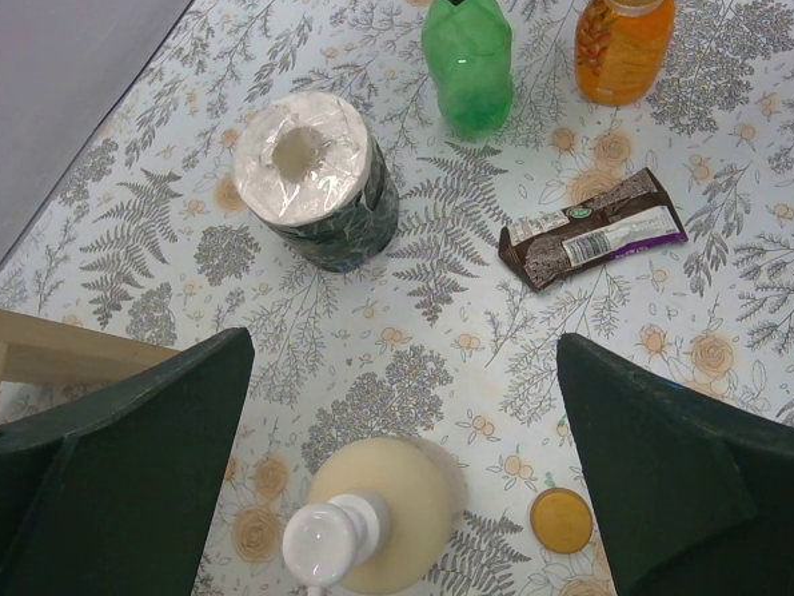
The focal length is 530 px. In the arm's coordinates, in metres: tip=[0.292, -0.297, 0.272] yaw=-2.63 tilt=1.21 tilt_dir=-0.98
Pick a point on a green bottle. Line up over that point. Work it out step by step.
Green bottle: at (466, 38)
Going straight down, the gripper lands at: (470, 414)
Offset right in the image ≈ 0.013 m
Offset up in the image ≈ 0.224 m
Image right, in the arm's axes = (cos(yaw), sin(yaw)) = (cos(-2.63), sin(-2.63)) = (-0.872, -0.490)
Image up, in the arm's axes = (-sin(yaw), cos(yaw)) = (0.490, -0.872)
Move = offset right · image right + offset up · image up = 0.013 · (-0.872, -0.490) + 0.224 · (0.490, -0.872) = (0.098, -0.202) m
Goal = tip + move = (0.292, -0.297) + (0.098, -0.202) = (0.390, -0.499) m
Distance to move = √(0.098² + (-0.202)²) = 0.225 m
Lined up already (within 0.02 m)? 0.225 ≥ 0.02, so no
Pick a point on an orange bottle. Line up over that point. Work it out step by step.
Orange bottle: at (623, 34)
Going straight down, the gripper lands at: (470, 414)
Offset right in the image ≈ 0.119 m
Offset up in the image ≈ 0.245 m
Image right, in the arm's axes = (cos(yaw), sin(yaw)) = (cos(-2.63), sin(-2.63)) = (-0.872, -0.490)
Image up, in the arm's axes = (-sin(yaw), cos(yaw)) = (0.490, -0.872)
Move = offset right · image right + offset up · image up = 0.119 · (-0.872, -0.490) + 0.245 · (0.490, -0.872) = (0.016, -0.272) m
Goal = tip + move = (0.292, -0.297) + (0.016, -0.272) = (0.308, -0.569) m
Distance to move = √(0.016² + (-0.272)²) = 0.272 m
Lined up already (within 0.02 m)? 0.272 ≥ 0.02, so no
